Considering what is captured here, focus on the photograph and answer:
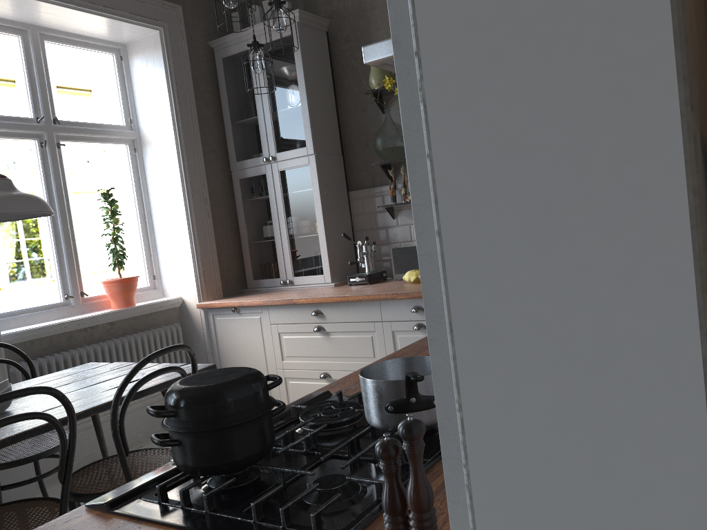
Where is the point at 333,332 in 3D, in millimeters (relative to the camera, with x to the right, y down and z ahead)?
(-284, 419, 3771)

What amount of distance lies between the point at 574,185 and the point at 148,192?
450 cm

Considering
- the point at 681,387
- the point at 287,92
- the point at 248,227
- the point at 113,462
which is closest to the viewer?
the point at 681,387

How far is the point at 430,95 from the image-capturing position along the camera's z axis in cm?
45

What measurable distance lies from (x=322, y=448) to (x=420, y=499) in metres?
0.42

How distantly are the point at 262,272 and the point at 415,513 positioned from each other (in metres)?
4.00

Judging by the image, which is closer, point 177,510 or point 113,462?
point 177,510

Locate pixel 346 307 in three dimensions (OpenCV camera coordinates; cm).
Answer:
(-20, 26, 369)

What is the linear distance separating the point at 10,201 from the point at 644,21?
2410 mm

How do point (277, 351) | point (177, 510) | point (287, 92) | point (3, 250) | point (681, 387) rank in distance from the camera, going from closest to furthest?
1. point (681, 387)
2. point (177, 510)
3. point (277, 351)
4. point (287, 92)
5. point (3, 250)

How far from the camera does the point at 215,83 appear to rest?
465 cm

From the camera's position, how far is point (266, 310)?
402 centimetres

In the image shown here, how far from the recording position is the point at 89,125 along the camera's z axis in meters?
4.17

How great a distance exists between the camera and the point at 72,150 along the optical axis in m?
7.86

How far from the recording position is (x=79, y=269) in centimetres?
404

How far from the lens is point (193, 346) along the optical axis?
175 inches

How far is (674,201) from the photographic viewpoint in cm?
37

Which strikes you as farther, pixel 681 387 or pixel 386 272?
pixel 386 272

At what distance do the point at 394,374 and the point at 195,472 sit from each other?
16.9 inches

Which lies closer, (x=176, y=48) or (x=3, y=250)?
(x=176, y=48)

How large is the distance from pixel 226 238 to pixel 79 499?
8.88 ft

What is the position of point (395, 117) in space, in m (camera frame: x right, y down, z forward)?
(0.11, -1.04, 4.32)

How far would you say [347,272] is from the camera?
175 inches
